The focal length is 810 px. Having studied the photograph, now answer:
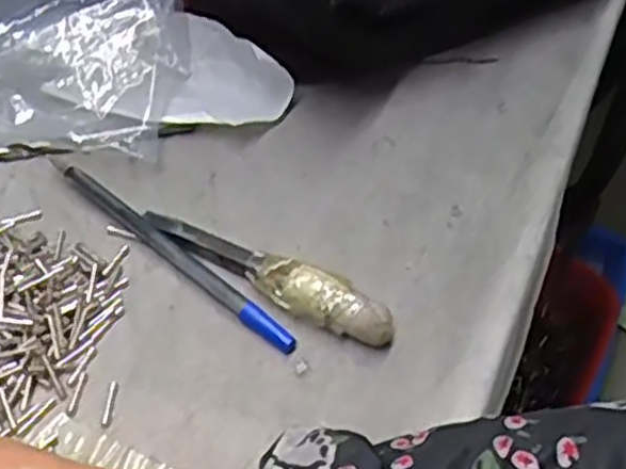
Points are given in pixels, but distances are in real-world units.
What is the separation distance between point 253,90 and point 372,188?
0.257ft

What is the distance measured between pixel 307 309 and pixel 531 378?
30.33 inches

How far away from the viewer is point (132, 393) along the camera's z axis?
299 mm

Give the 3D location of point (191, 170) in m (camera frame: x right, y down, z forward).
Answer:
(-0.055, -0.029, 0.367)

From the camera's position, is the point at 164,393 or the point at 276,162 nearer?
the point at 164,393

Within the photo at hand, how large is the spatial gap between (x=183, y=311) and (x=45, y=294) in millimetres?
53

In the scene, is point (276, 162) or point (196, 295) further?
point (276, 162)

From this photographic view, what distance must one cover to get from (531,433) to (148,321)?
0.154m

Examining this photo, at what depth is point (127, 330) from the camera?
1.032 ft

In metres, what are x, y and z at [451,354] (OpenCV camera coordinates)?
(0.053, 0.046, 0.310)

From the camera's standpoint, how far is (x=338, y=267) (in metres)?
0.335

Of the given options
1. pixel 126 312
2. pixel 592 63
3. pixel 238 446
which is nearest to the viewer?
pixel 238 446

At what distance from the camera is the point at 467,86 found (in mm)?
406

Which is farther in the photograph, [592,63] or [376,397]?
[592,63]

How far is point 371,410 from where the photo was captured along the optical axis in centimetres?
29.7

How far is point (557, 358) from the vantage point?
40.24 inches

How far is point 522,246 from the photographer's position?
0.342 m

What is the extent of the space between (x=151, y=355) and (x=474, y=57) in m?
0.226

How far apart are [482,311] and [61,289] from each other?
0.165m

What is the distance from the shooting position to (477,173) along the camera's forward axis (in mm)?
368

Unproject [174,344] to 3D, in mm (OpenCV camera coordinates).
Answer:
(-53, 42, 312)

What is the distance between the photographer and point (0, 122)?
1.236 feet

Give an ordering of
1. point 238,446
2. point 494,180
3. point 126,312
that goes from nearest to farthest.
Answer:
point 238,446 → point 126,312 → point 494,180
